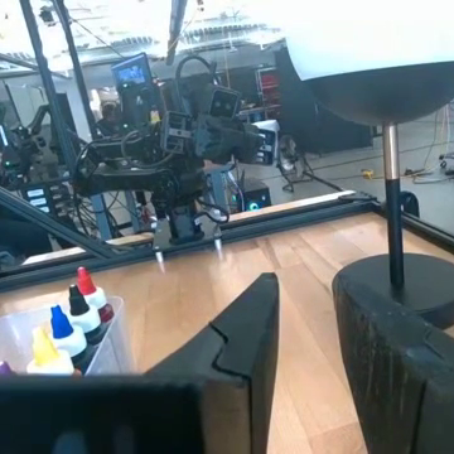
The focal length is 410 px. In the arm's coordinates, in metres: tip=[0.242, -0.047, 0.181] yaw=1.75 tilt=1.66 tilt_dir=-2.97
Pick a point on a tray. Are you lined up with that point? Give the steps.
Tray: at (22, 331)
Going straight down, the gripper lands: below the image
Error right in the image ≈ -0.287 m
Error up in the image ≈ 0.269 m
Image right, in the arm's axes = (cos(yaw), sin(yaw)) = (cos(1.75), sin(1.75)) = (-0.178, 0.984)
Image up, in the arm's axes = (-sin(yaw), cos(yaw)) = (-0.984, -0.178)
Move = error right * image right + error up * image up = -0.287 * (-0.178, 0.984) + 0.269 * (-0.984, -0.178) = (-0.214, -0.330) m
Goal = tip + move = (0.242, -0.047) + (-0.214, -0.330) = (0.028, -0.377) m
Distance to move = sqrt((-0.214)^2 + (-0.330)^2) = 0.393 m
Lined up (within 0.02 m)? 0.393 >= 0.02, so no
